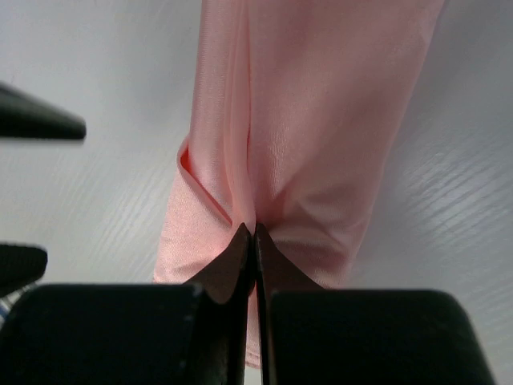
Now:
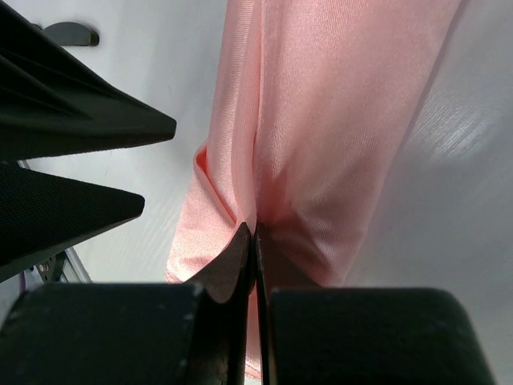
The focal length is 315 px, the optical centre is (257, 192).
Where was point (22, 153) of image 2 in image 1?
moved
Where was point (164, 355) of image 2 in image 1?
on the gripper
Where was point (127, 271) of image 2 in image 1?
[55, 224]
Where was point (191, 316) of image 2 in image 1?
on the gripper
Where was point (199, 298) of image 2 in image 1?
on the gripper
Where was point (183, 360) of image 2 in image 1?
on the gripper
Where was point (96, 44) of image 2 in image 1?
out of view
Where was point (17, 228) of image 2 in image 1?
out of view
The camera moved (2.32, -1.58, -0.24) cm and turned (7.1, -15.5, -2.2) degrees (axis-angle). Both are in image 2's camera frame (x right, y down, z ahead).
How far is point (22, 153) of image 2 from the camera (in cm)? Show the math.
In image 1: it moved, so can't triangulate
Estimated depth ≈ 8.8 cm
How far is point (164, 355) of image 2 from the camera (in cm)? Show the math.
In image 1: it moves with the camera, so can't triangulate
Estimated depth ≈ 2.9 cm
